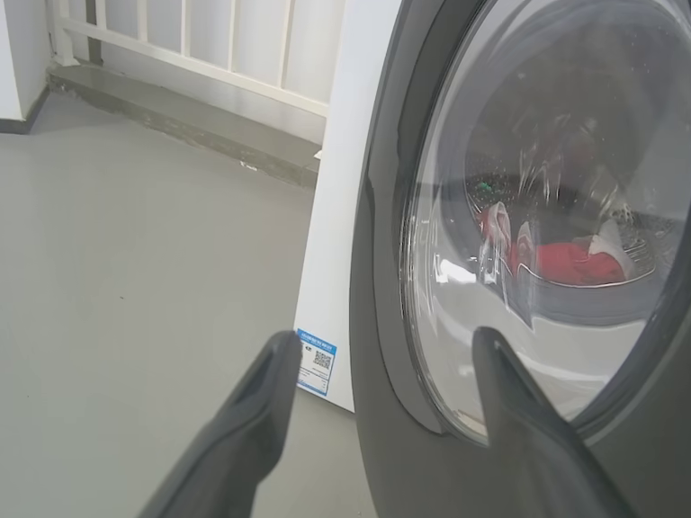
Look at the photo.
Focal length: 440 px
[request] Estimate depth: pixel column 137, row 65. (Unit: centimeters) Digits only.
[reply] 169.3
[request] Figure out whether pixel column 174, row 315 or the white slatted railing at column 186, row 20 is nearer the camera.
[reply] pixel column 174, row 315
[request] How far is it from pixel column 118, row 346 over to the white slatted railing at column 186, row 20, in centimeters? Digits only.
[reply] 116.4
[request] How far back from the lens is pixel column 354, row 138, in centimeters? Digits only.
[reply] 50.7
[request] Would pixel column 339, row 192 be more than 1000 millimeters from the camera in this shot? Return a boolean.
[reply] False
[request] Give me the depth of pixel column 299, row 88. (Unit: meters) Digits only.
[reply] 1.437
